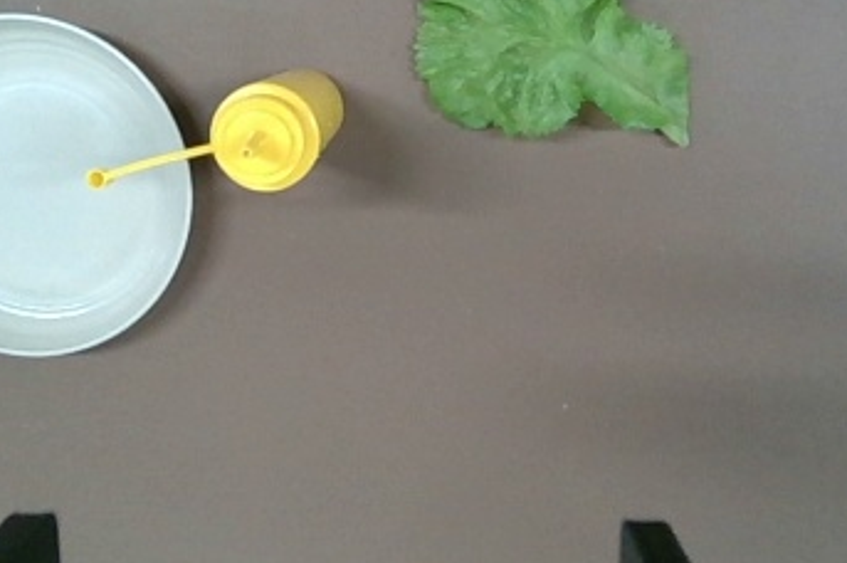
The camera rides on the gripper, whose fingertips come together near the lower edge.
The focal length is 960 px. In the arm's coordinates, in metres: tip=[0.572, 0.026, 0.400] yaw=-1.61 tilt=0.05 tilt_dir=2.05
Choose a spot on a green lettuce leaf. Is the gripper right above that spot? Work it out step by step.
Green lettuce leaf: at (546, 38)
Spot straight below the gripper: (416, 198)
Error right in the image ≈ 0.073 m
Error up in the image ≈ 0.091 m
Image right, in the arm's axes = (cos(yaw), sin(yaw)) = (cos(-1.61), sin(-1.61)) = (-0.039, -0.999)
Image up, in the arm's axes = (-sin(yaw), cos(yaw)) = (0.999, -0.039)
Move = error right × image right + error up × image up = 0.073 × (-0.039, -0.999) + 0.091 × (0.999, -0.039) = (0.088, -0.076) m
New position = tip + move = (0.572, 0.026) + (0.088, -0.076) = (0.660, -0.050) m
Distance to move = √(0.088² + (-0.076)²) = 0.116 m
Lined up (within 0.02 m)? 0.116 ≥ 0.02, so no
